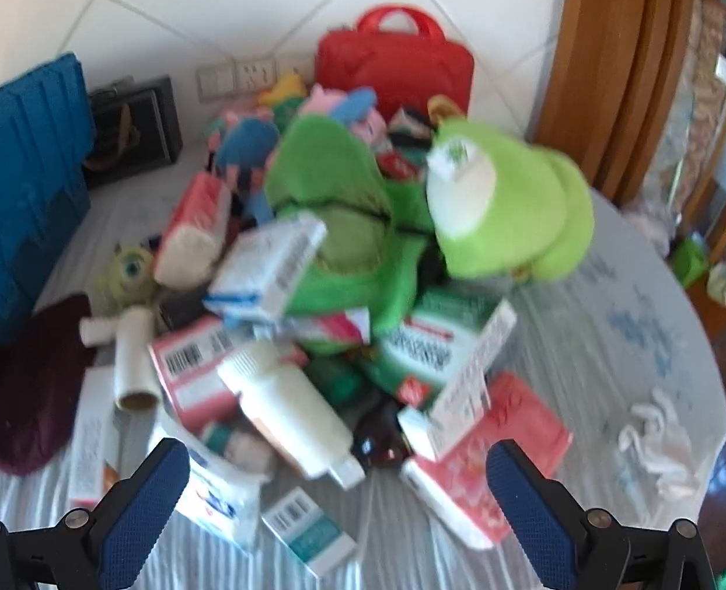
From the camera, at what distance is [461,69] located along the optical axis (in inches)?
22.65

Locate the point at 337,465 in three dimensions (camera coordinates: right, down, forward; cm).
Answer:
(-1.7, 11.7, 22.8)

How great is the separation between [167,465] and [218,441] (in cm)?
17.2

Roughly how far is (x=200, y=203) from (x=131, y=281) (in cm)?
11.6

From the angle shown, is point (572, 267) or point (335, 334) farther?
point (572, 267)

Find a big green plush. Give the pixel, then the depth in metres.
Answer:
(503, 200), 0.234 metres

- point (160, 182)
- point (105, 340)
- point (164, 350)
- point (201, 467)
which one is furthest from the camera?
point (160, 182)

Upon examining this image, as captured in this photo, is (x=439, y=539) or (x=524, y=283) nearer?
(x=439, y=539)

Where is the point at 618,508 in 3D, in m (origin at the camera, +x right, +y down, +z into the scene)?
(0.249, 0.191, 0.232)

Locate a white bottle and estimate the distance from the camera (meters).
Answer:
[293, 407], 0.228 meters

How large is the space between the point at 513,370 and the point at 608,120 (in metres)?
0.877

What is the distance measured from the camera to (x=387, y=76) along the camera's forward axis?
0.570m

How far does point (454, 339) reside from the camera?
0.712 feet

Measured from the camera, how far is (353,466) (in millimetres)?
232

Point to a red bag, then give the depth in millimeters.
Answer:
(395, 72), 566 millimeters

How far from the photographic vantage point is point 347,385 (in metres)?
0.275

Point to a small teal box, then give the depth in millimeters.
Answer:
[308,530], 196 millimeters

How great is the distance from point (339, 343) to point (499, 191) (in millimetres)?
167

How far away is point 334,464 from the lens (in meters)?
0.227

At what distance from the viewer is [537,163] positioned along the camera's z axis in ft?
0.793

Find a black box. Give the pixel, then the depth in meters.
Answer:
(136, 127), 0.535 meters

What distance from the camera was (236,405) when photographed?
254 millimetres
